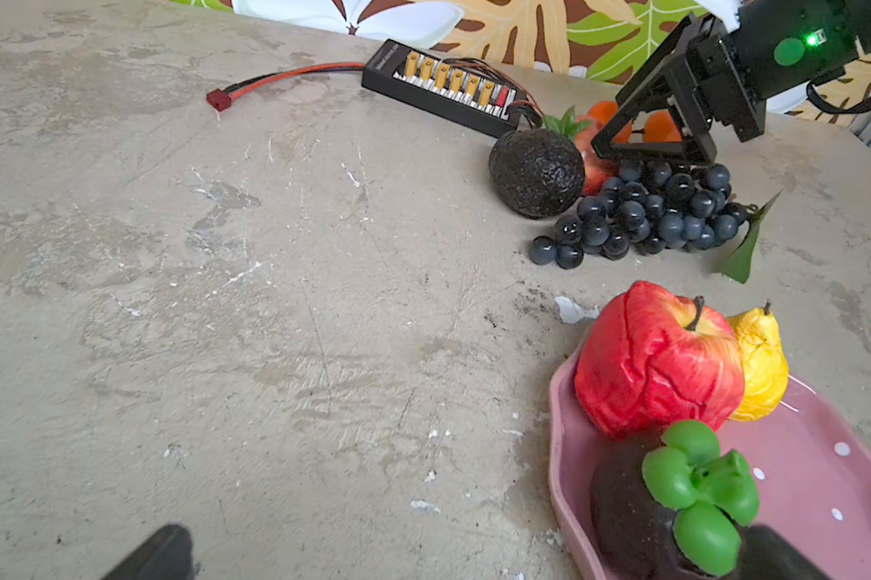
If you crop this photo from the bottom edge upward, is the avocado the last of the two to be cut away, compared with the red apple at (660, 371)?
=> yes
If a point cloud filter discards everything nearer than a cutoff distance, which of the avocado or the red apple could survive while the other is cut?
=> the avocado
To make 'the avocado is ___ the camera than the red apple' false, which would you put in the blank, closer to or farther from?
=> closer to
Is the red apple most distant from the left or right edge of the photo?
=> left
